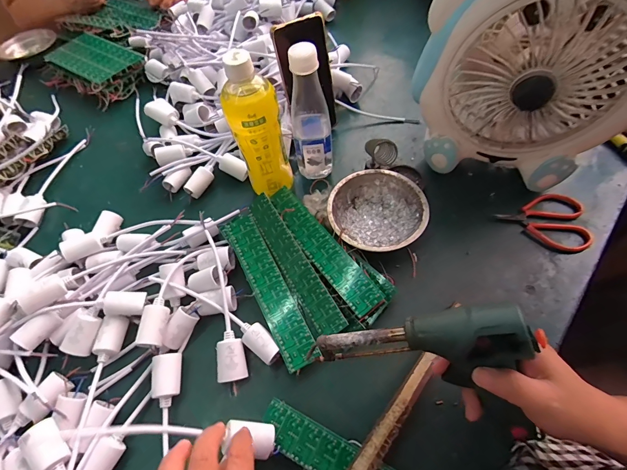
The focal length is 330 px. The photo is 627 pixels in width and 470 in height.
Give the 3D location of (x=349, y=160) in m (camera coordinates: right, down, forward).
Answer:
(0.058, -0.120, 0.522)

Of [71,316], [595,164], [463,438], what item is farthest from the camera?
[595,164]

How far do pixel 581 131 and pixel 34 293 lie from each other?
0.673 meters

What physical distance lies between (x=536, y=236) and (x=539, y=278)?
5.9cm

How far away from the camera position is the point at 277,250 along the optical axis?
0.412m

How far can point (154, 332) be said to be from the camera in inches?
14.05

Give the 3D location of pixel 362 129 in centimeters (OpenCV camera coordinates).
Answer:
(8.4, -18.2, 56.1)

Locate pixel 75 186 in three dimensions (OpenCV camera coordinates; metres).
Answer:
(-0.402, -0.082, 0.551)

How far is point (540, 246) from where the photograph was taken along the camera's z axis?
1.390 feet

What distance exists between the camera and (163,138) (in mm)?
545

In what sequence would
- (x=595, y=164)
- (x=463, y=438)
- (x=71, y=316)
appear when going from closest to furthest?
(x=463, y=438) → (x=71, y=316) → (x=595, y=164)

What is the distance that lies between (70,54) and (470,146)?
78.6cm

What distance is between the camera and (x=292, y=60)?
1.202 feet

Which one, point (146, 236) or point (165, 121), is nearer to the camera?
point (146, 236)

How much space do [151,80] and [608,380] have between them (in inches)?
56.23

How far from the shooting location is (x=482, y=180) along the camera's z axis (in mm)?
484

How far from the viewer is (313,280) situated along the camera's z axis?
38.4 centimetres

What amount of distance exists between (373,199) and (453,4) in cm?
24.2

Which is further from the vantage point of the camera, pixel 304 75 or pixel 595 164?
pixel 595 164

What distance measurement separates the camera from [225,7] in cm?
66.7

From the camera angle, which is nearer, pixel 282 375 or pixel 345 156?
pixel 282 375

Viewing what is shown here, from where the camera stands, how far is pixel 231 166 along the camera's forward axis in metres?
0.504

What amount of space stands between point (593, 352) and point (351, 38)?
110.4 cm
